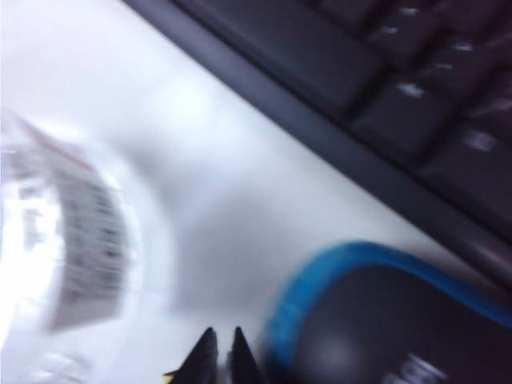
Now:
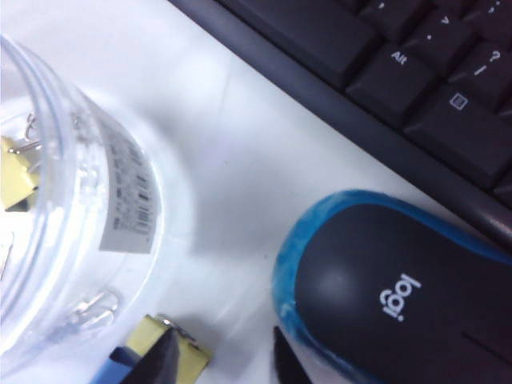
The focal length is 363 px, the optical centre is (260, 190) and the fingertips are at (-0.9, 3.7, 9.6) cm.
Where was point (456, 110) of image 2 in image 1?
[475, 149]
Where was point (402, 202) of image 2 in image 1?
[413, 258]
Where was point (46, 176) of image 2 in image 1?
out of view
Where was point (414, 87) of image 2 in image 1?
[428, 123]
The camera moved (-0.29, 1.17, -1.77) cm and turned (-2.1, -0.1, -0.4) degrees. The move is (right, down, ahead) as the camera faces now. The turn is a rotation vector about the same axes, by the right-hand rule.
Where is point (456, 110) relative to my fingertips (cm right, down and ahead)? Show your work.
Same point in image 1: (475, 149)
Lens distortion: small
With the camera's turn undone = (475, 149) rotated by (2.1, 0.1, 0.4) degrees = (477, 137)
Shift in y = 137 - 110 = 27 px
Pixels from centre = 137 - 190 = -53 px
Depth = (focal length × move down - pixels from centre × move ahead) / shift = (363 × 1.17 - (-53) × (-1.77)) / 27 = (424.71 - 93.81) / 27 = 330.9 / 27 = 12.3 cm
Right of the camera = (x - centre x) × depth / focal length = (456 - 260) × 12.3 / 363 = 6.6 cm
Down from the camera = (y - centre y) × depth / focal length = (110 - 190) × 12.3 / 363 = -2.7 cm
Offset = (right, down, depth) - fingertips = (6.6, -2.7, 12.3) - (-0.9, 3.7, 9.6) = (7.5, -6.4, 2.7) cm
Would closing now pinch that exact spot? no
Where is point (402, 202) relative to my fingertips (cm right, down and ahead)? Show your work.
Same point in image 1: (413, 258)
Lens distortion: small
With the camera's turn undone = (413, 258) rotated by (2.1, 0.1, 0.4) degrees = (412, 245)
Shift in y = 245 - 202 = 43 px
Pixels from centre = 245 - 190 = 55 px
Depth = (focal length × move down - pixels from centre × move ahead) / shift = (363 × 1.17 - 55 × (-1.77)) / 43 = (424.71 - (-97.35)) / 43 = 522.06 / 43 = 12.1 cm
Right of the camera = (x - centre x) × depth / focal length = (402 - 260) × 12.1 / 363 = 4.7 cm
Down from the camera = (y - centre y) × depth / focal length = (202 - 190) × 12.1 / 363 = 0.4 cm
Offset = (right, down, depth) - fingertips = (4.7, 0.4, 12.1) - (-0.9, 3.7, 9.6) = (5.6, -3.3, 2.5) cm
Would closing now pinch that exact spot? no
